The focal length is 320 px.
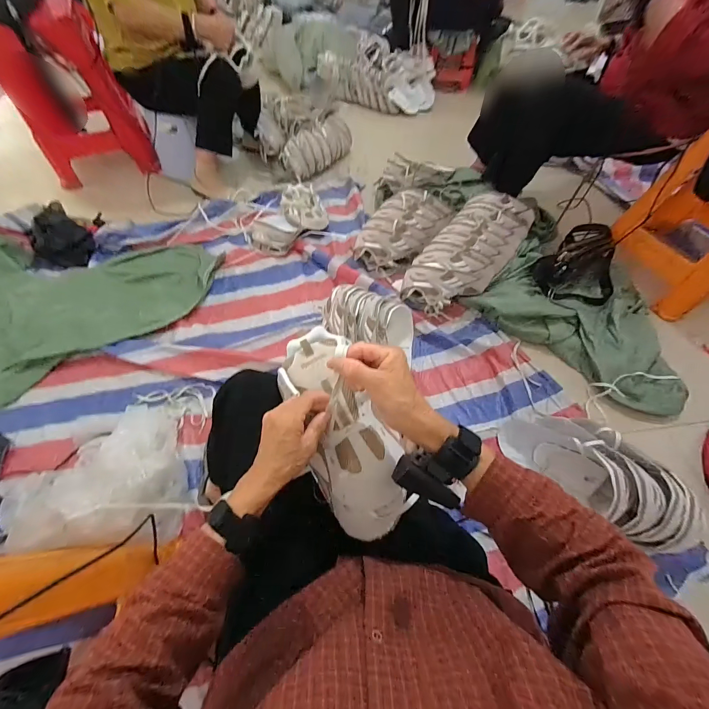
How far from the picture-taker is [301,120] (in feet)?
4.29

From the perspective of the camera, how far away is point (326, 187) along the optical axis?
4.246ft

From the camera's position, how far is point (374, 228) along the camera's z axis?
1.00m

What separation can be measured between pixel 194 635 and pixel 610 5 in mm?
2777

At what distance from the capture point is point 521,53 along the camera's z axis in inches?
38.63

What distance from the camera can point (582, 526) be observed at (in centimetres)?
26.9

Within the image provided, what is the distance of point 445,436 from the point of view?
1.018 feet

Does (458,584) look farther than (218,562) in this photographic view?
Yes

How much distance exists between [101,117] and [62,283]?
2.396 feet

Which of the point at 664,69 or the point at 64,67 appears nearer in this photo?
the point at 664,69

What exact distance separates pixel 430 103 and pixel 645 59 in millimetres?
1074

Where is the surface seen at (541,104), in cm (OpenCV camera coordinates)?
(58.7, -78.5, 99.1)

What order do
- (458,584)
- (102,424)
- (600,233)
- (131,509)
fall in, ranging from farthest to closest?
(600,233) → (102,424) → (131,509) → (458,584)

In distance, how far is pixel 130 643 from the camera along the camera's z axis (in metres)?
0.25

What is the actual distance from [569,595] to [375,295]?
0.70 metres

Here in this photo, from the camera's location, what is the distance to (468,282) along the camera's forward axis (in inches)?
36.96

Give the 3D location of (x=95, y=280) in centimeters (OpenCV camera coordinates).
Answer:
(-82.3, -23.5, 100.2)

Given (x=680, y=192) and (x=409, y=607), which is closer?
(x=409, y=607)

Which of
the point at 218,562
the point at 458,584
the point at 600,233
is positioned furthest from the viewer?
the point at 600,233

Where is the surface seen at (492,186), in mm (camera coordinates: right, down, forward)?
(505, -615, 1155)

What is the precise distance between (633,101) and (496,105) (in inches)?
14.88

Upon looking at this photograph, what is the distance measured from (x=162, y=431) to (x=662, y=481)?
105.6 cm

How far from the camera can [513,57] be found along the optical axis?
0.99 metres
